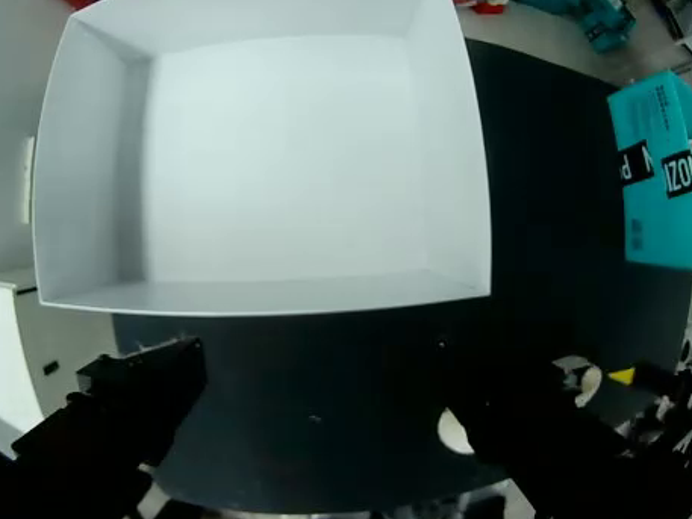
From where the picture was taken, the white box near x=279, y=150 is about 32.8 centimetres away.
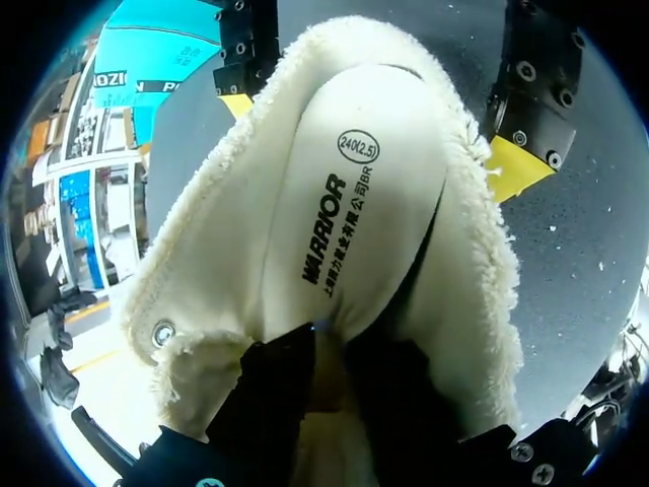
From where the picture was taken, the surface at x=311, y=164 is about 7.5 centimetres away.
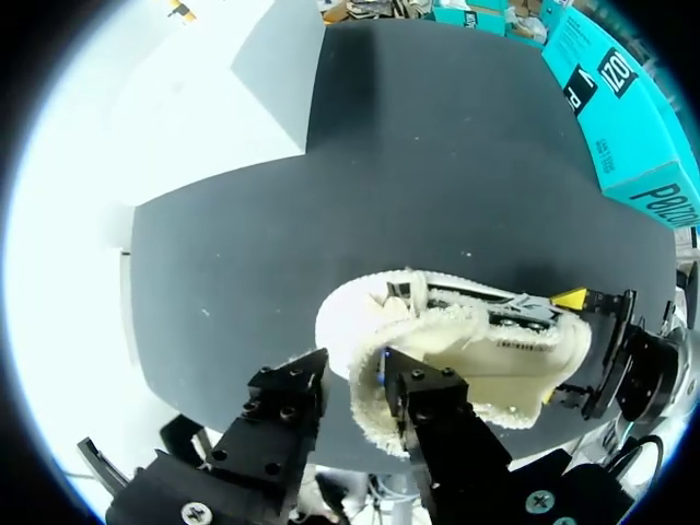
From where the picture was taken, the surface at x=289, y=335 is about 22.3 centimetres away.
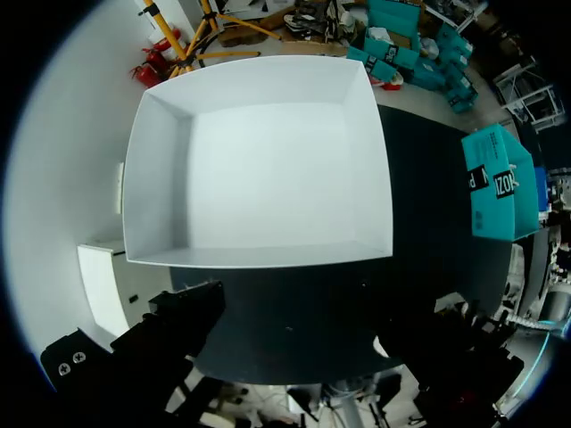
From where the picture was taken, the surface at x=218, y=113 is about 33.9 centimetres away.
